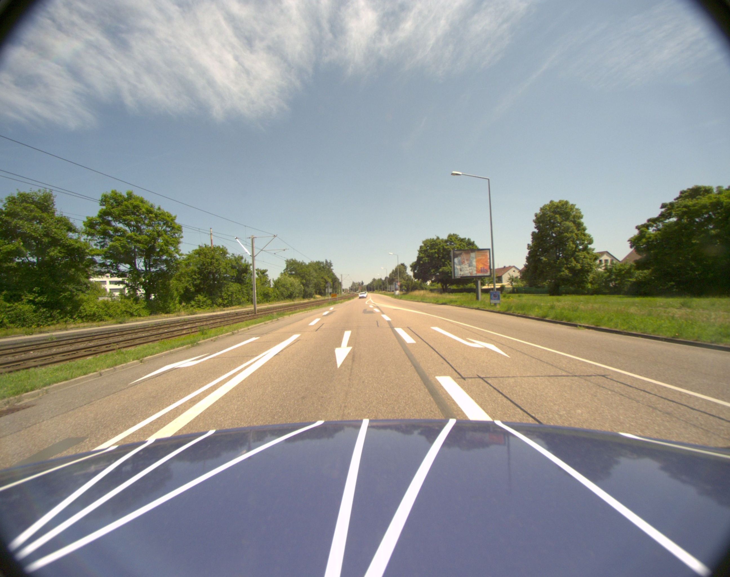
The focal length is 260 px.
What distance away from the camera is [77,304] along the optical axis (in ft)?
63.8

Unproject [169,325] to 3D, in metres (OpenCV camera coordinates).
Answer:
(-13.22, 2.30, 17.21)

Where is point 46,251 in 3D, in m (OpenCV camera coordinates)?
(-20.72, -2.59, 16.62)

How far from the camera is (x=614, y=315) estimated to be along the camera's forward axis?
11435 millimetres

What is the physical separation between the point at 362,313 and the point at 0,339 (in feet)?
67.0

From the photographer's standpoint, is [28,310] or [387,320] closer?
[387,320]

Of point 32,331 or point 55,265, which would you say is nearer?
point 32,331

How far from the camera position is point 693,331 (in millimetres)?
7765

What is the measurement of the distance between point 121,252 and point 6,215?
6417 millimetres

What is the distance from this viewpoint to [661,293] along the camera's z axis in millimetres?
33103

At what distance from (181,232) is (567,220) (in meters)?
50.8

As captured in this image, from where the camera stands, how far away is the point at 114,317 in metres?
20.7

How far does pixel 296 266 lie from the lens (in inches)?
2836

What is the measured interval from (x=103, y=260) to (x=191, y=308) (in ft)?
35.5

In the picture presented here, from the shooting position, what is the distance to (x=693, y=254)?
2186 centimetres

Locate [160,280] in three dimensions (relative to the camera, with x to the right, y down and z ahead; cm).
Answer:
(-2074, -108, 2578)

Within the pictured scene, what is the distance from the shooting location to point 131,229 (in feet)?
81.8

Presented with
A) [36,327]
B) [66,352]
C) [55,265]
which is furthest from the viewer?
[55,265]

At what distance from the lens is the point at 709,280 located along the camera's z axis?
1166 inches

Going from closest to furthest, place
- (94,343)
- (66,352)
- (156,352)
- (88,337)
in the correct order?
(156,352) → (66,352) → (94,343) → (88,337)

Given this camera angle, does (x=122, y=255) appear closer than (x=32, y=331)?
No

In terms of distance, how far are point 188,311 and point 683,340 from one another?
35.1 metres

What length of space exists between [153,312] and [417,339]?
27.8 metres
